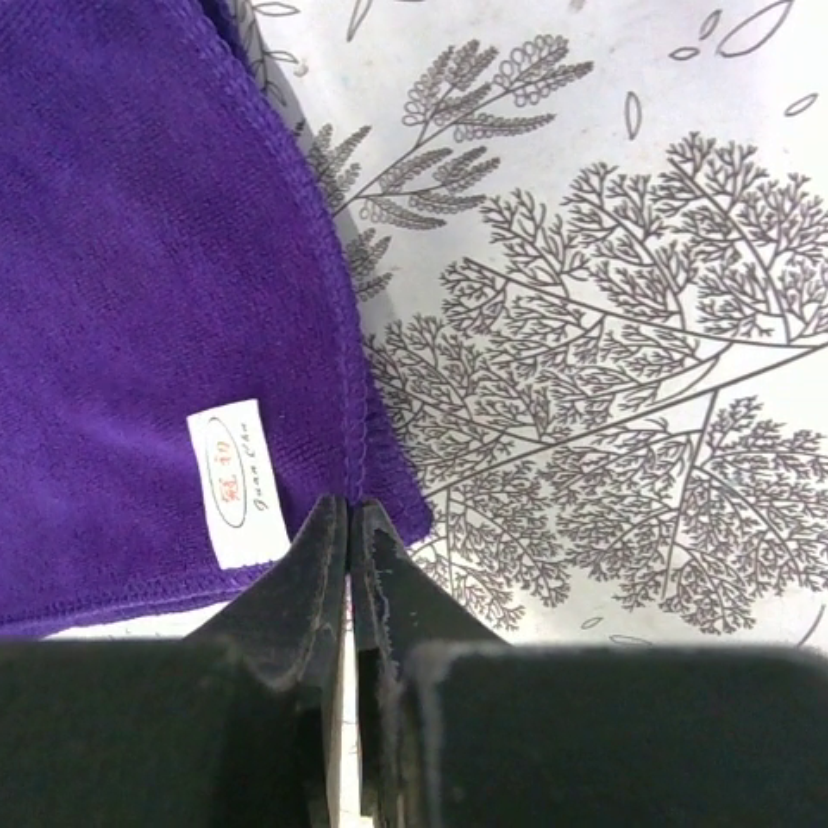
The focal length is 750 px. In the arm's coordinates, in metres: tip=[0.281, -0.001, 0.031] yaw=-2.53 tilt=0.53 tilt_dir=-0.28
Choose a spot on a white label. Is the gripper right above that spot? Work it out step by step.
White label: pixel (238, 483)
Where the gripper would land: (392, 446)
Offset right in the picture ≈ -0.035 m
Offset up in the picture ≈ -0.011 m
Picture right, in the arm's axes = (cos(yaw), sin(yaw)) = (cos(-2.53), sin(-2.53)) = (-0.819, -0.574)
Picture up, in the arm's axes = (-sin(yaw), cos(yaw)) = (0.574, -0.819)
Move = offset right × picture right + offset up × picture up = -0.035 × (-0.819, -0.574) + (-0.011) × (0.574, -0.819) = (0.022, 0.029) m
New position = tip + move = (0.281, -0.001) + (0.022, 0.029) = (0.303, 0.028) m
Distance to move = √(0.022² + 0.029²) = 0.036 m
Lined up (within 0.02 m)? 0.036 ≥ 0.02, so no
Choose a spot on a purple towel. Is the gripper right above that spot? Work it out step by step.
Purple towel: pixel (45, 275)
Where the gripper would land: (392, 446)
Offset right in the picture ≈ -0.086 m
Offset up in the picture ≈ 0.034 m
Picture right, in the arm's axes = (cos(yaw), sin(yaw)) = (cos(-2.53), sin(-2.53)) = (-0.819, -0.574)
Picture up, in the arm's axes = (-sin(yaw), cos(yaw)) = (0.574, -0.819)
Move = offset right × picture right + offset up × picture up = -0.086 × (-0.819, -0.574) + 0.034 × (0.574, -0.819) = (0.090, 0.022) m
New position = tip + move = (0.281, -0.001) + (0.090, 0.022) = (0.371, 0.021) m
Distance to move = √(0.090² + 0.022²) = 0.093 m
Lined up (within 0.02 m)? 0.093 ≥ 0.02, so no
